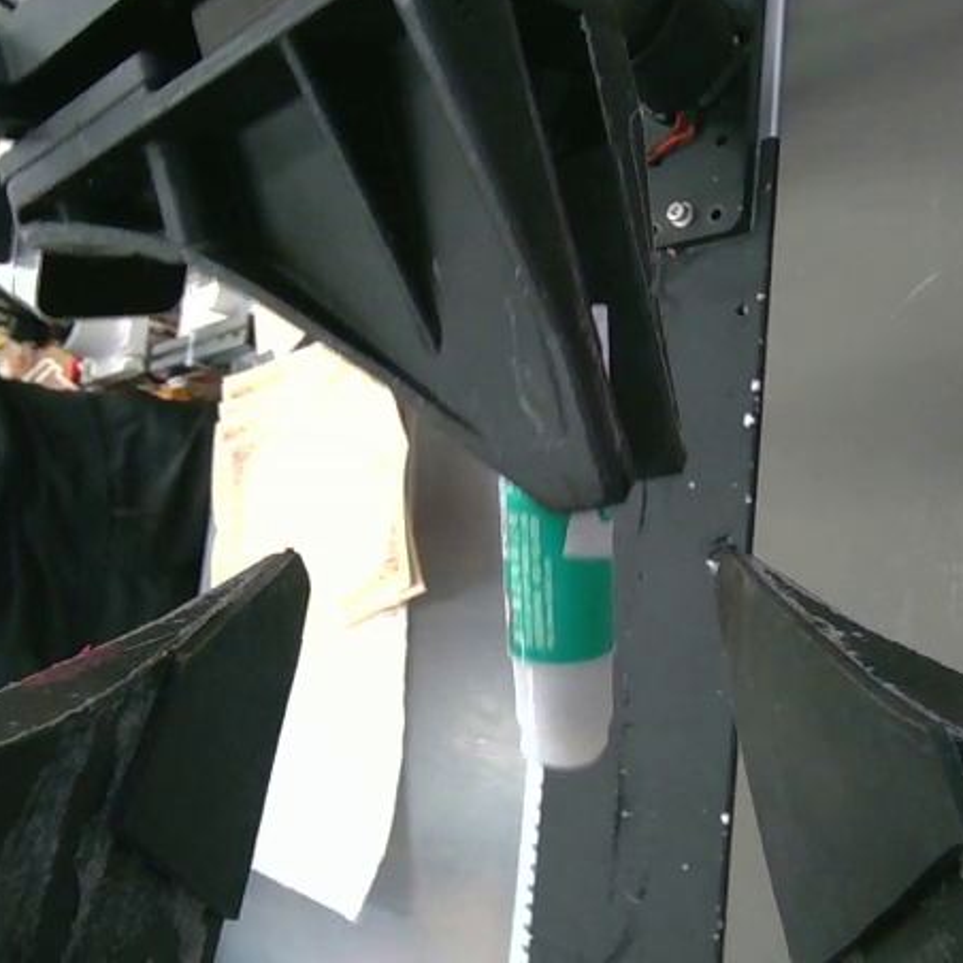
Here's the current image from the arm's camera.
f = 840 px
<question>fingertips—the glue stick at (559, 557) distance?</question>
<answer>1.6 centimeters.</answer>
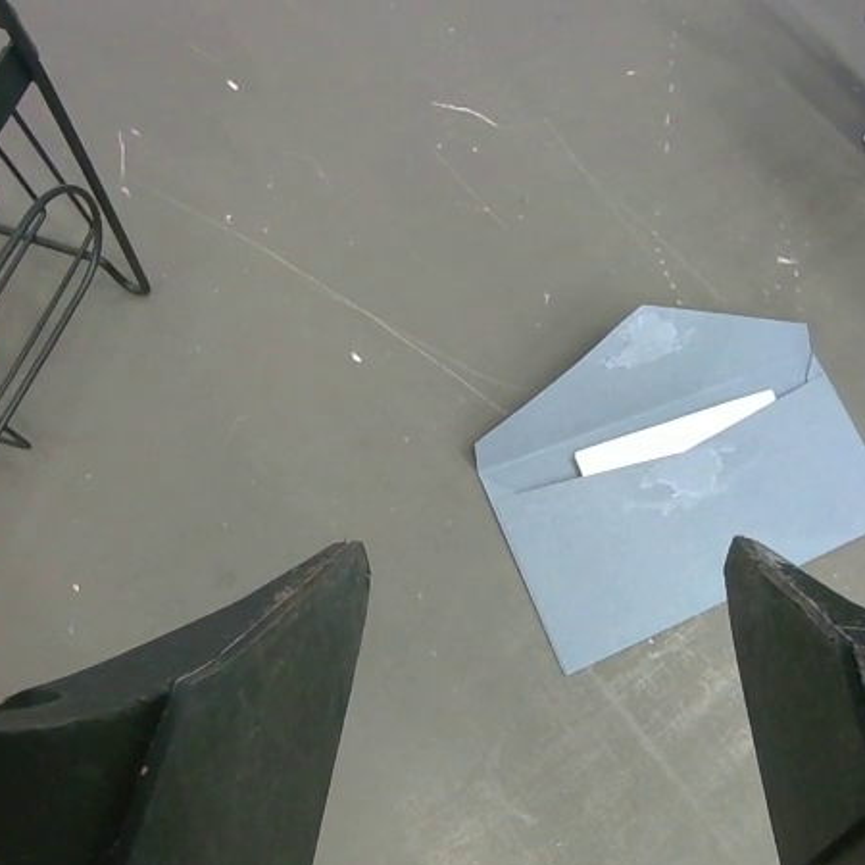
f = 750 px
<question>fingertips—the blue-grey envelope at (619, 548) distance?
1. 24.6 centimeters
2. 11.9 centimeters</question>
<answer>1. 24.6 centimeters</answer>
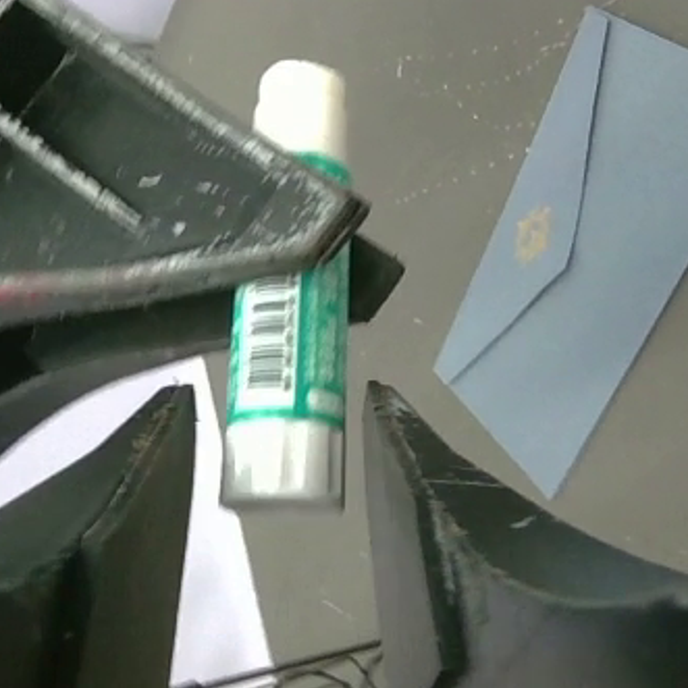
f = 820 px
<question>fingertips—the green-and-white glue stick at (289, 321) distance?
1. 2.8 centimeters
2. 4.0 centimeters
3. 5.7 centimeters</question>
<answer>1. 2.8 centimeters</answer>
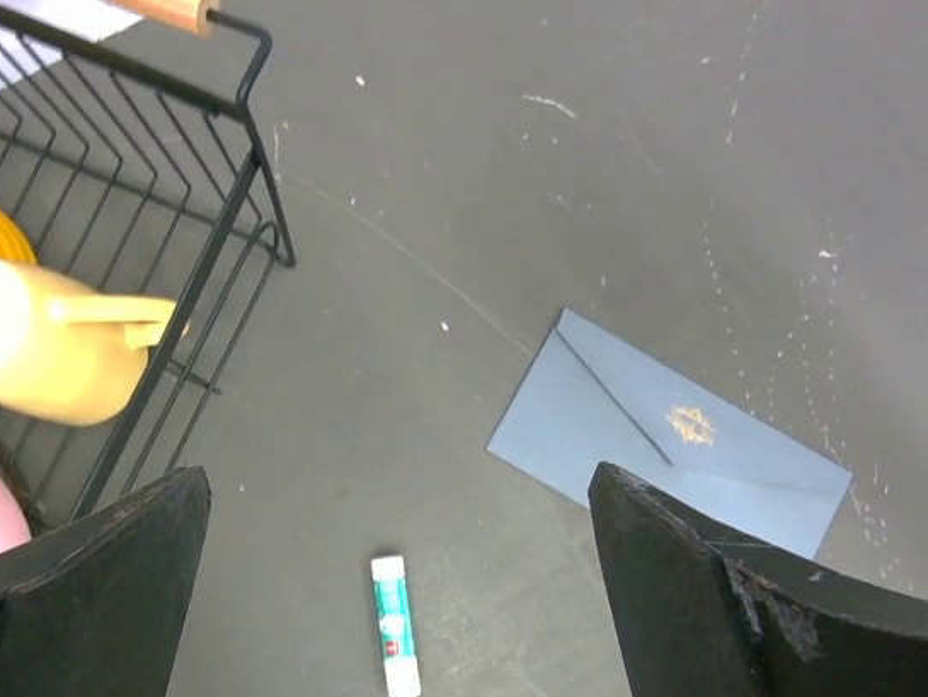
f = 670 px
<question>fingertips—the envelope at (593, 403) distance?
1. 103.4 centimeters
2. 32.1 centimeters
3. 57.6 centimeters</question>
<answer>2. 32.1 centimeters</answer>
